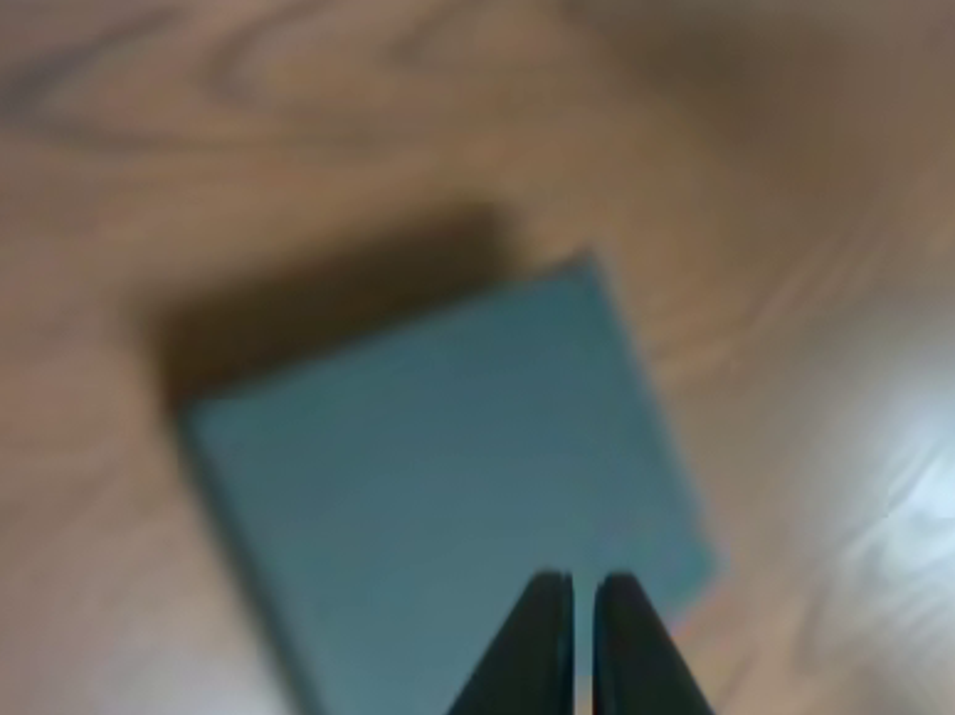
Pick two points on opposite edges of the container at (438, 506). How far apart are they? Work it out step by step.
Actual size ≈ 20.4 cm
Edge pixels: (254, 603), (666, 431)
Apparent size = √((666 - 254)² + (603 - 431)²) = 446 px
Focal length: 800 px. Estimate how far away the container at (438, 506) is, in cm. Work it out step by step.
Distance = focal length · actual size / apparent size = 800 · 20.4 / 446 = 36.6 cm
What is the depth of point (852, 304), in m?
0.640
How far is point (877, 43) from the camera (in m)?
0.725
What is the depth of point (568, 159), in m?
0.512
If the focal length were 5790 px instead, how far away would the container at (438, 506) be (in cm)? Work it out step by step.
Distance = focal length · actual size / apparent size = 5790 · 20.4 / 446 = 264.8 cm
